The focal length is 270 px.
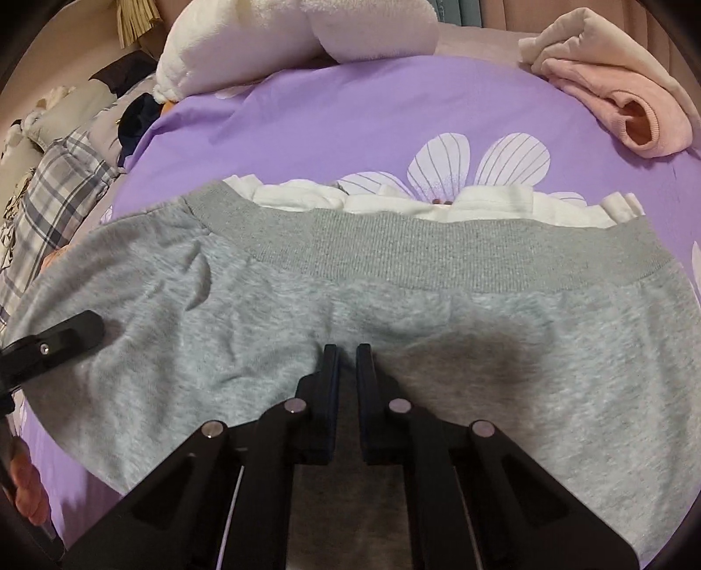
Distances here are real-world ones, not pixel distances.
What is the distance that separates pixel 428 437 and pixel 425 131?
24.3cm

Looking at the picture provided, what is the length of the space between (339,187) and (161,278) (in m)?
0.15

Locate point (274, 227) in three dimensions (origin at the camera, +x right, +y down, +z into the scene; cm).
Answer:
(-4.7, -3.7, 15.9)

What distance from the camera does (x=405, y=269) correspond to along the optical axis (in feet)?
0.42

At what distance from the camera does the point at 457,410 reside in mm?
92

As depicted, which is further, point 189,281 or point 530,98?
point 530,98

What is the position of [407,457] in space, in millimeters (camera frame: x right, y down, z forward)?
(15, 45, 60)

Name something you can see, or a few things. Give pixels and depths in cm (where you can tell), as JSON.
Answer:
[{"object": "waistband", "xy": [438, 245], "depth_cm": 12.7}, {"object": "pink garment", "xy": [613, 87]}]

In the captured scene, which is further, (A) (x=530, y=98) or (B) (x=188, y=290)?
(A) (x=530, y=98)

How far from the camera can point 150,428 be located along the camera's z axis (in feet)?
0.32

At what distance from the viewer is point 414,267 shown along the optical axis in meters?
0.13

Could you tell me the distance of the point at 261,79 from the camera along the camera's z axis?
28.3 centimetres

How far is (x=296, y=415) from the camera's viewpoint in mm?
68

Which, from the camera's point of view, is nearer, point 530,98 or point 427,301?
point 427,301

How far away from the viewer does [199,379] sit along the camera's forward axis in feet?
0.38

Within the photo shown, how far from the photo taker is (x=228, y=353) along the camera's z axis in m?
0.12

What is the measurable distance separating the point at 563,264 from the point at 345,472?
0.14m

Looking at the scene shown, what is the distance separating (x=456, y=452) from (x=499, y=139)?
0.776ft
